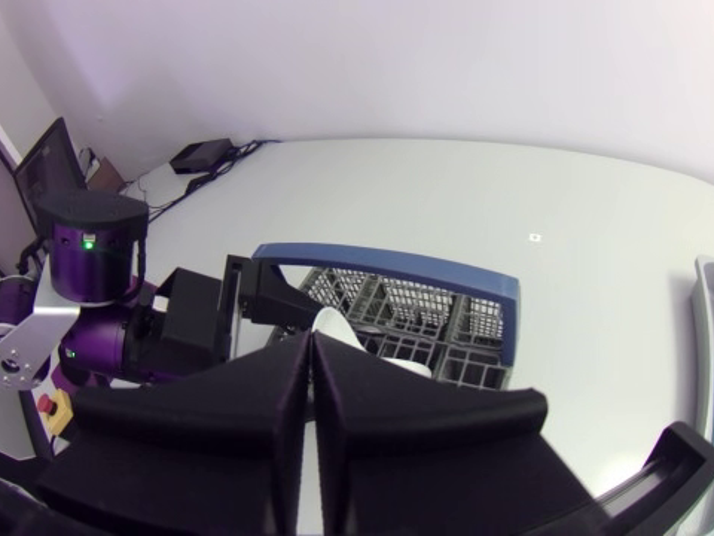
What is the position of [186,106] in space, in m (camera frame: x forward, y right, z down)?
(0.979, -0.585, -0.568)

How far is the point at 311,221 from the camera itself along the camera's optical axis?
2.069 ft

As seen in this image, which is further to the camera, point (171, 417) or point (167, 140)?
point (167, 140)

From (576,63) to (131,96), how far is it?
1521 millimetres

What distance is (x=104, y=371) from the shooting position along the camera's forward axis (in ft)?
0.55

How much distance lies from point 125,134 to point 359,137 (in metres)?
1.31

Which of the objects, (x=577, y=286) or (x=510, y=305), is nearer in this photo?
(x=510, y=305)

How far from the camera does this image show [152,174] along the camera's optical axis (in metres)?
1.16

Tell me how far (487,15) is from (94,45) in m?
1.46

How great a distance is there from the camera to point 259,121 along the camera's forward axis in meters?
0.91

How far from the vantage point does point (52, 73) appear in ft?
3.74

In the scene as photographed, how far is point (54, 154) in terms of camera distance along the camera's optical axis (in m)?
0.57

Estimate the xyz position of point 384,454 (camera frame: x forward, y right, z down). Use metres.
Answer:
(0.041, 0.004, 0.025)

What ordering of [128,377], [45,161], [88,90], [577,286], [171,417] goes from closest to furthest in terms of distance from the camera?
[171,417]
[128,377]
[577,286]
[45,161]
[88,90]

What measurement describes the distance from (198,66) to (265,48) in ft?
0.94

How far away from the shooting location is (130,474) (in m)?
0.03

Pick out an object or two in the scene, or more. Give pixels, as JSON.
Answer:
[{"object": "basket", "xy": [426, 305]}]

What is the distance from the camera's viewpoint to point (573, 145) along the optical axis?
0.56m
